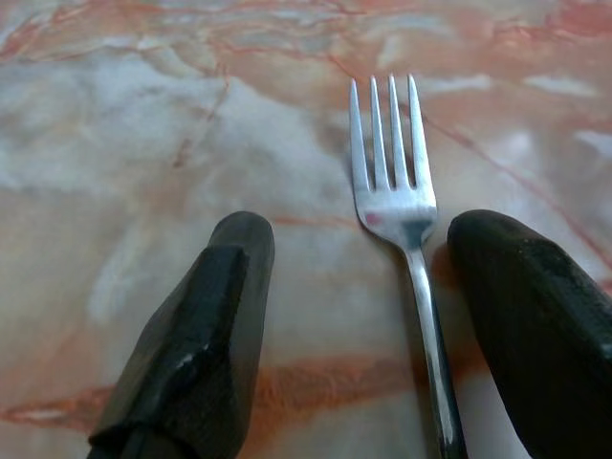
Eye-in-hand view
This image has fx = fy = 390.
(1) What's the depth to the point at (261, 227)? (Unit: centimetres)
Solution: 8.9
(2) What's the depth to the point at (493, 195)? (Unit: centimetres)
Solution: 12.1
(3) What's the depth to the point at (244, 196)? (Unit: centimetres)
Solution: 12.8
(4) What's the depth to the point at (519, 432)? (Unit: centimetres)
Solution: 7.8
(5) What's the depth to the point at (236, 194)? (Unit: centimetres)
Solution: 12.9
(6) What's the depth to the point at (328, 224)? (Unit: centimetres)
Solution: 11.9
